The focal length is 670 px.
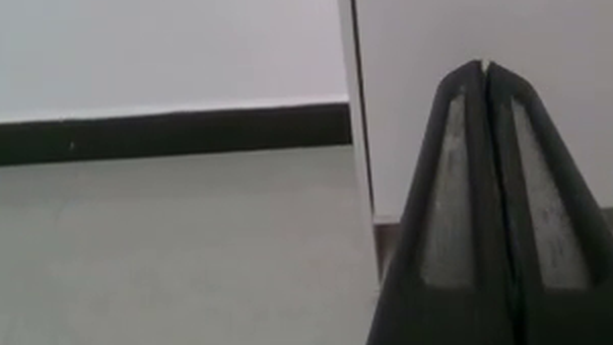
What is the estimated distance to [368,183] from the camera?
0.579 metres

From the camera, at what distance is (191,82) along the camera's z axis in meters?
0.822

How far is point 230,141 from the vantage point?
2.832ft

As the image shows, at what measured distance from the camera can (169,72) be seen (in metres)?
0.814

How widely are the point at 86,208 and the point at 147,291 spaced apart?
5.86 inches

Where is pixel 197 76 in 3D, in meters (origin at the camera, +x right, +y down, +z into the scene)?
(-0.127, -0.116, 0.816)

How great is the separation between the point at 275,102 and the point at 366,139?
0.306 metres

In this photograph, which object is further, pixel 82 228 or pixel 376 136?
pixel 82 228

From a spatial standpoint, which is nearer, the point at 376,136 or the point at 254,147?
the point at 376,136

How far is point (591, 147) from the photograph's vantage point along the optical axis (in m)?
0.545

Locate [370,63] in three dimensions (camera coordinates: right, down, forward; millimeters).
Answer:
(47, -81, 492)

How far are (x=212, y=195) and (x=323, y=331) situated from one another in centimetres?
23.1

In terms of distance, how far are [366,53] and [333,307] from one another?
0.332 meters

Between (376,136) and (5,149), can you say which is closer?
(376,136)

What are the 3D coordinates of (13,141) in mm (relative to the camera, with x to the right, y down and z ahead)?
(-352, -41, 880)

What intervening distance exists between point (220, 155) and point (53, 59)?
0.219m

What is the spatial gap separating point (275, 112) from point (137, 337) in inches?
11.55

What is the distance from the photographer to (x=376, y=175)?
572 mm

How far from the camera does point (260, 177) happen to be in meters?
0.846

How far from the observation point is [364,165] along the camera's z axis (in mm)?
561

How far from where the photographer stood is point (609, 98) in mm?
509
